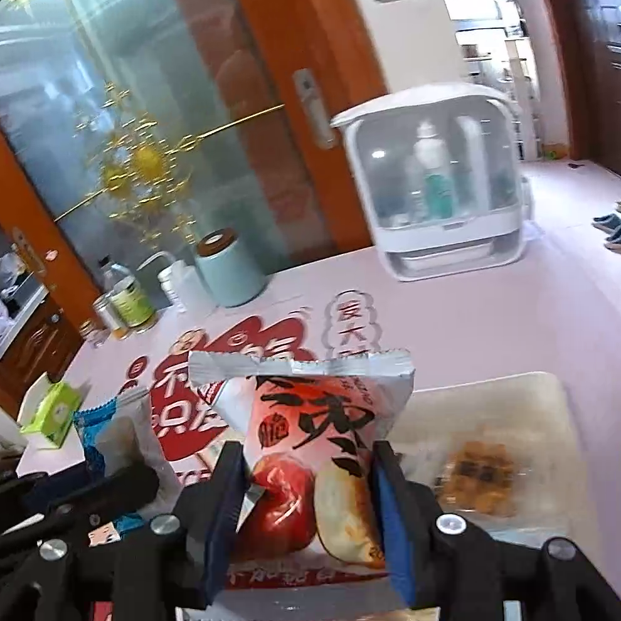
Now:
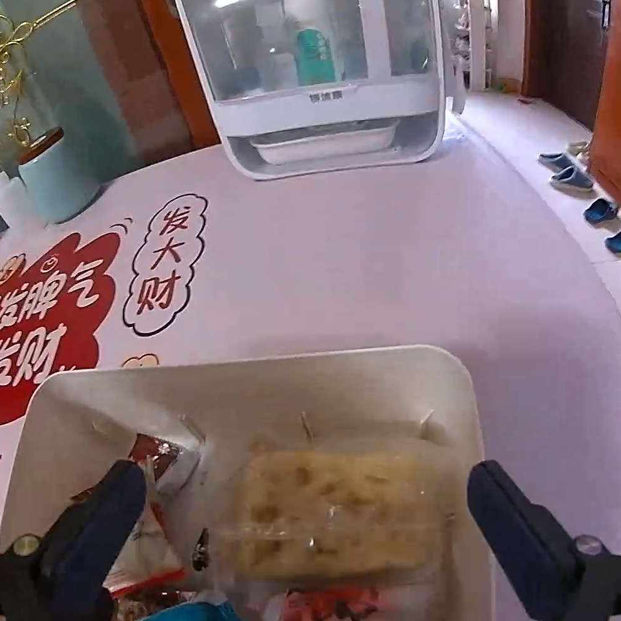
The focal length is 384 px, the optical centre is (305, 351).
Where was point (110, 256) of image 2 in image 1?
[300, 335]
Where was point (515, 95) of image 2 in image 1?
[564, 160]
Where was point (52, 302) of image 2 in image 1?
hidden
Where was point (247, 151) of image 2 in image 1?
[394, 260]
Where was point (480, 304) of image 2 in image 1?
[558, 355]
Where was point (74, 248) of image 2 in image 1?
[259, 327]
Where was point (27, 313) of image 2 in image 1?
hidden
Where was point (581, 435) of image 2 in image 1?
out of view
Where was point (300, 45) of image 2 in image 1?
[429, 185]
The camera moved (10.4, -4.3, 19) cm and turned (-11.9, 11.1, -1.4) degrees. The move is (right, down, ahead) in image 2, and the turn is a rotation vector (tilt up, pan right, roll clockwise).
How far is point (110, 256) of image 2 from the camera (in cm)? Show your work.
Match in image 1: (300, 335)
Lens distortion: too large to triangulate
Depth ≈ 39.7 cm
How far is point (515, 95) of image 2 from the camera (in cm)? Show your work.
Match in image 1: (564, 160)
Lens distortion: too large to triangulate
Depth ≈ 205.7 cm
